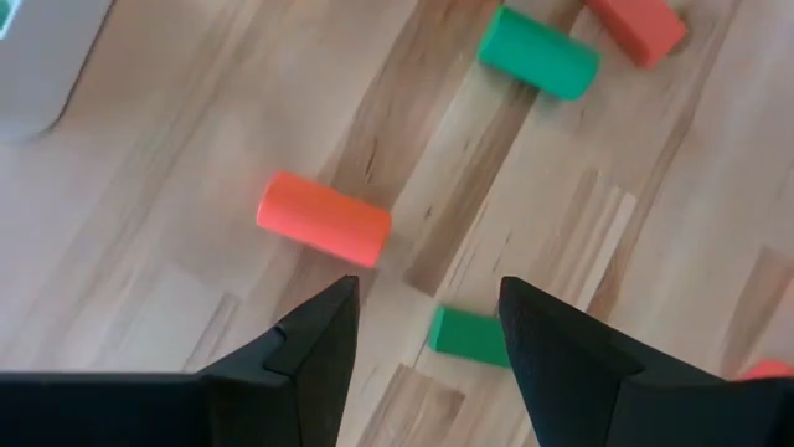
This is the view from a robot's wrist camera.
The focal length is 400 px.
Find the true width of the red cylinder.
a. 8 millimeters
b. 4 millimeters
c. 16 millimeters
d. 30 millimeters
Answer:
d.
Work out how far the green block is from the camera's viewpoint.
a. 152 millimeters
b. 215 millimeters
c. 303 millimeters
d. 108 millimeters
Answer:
b.
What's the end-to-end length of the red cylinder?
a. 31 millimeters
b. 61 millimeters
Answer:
b.
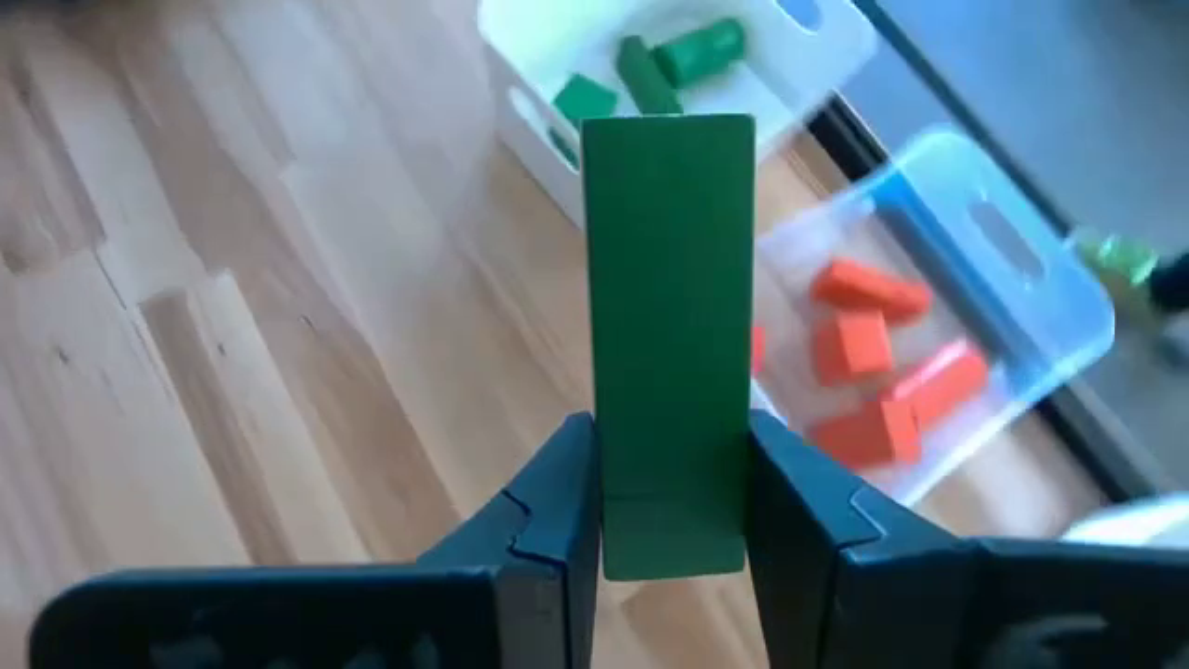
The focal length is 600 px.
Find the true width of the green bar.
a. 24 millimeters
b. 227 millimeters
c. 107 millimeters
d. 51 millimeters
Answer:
a.
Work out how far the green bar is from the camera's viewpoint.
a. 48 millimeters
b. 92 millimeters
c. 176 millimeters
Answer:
b.
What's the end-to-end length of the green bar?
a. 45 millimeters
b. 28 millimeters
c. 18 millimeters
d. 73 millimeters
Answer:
d.
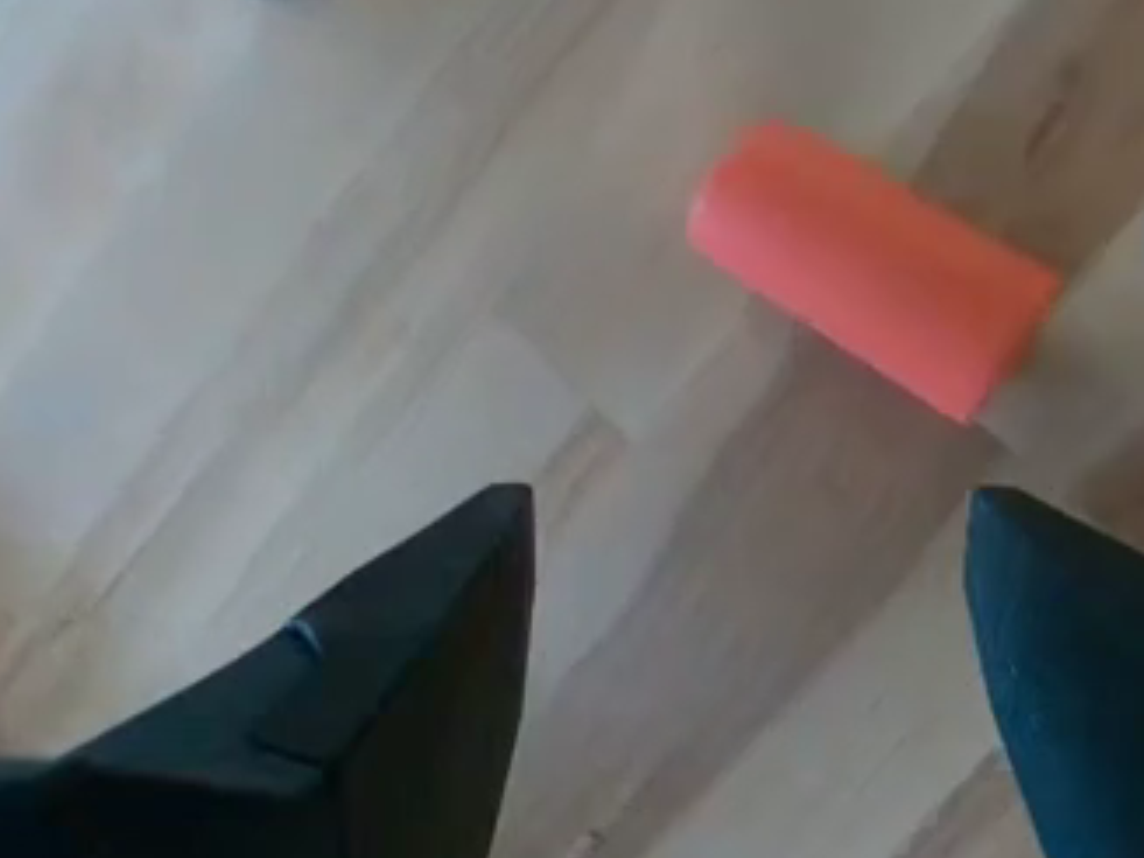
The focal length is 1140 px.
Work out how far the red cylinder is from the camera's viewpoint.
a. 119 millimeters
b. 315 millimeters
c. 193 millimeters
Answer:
c.
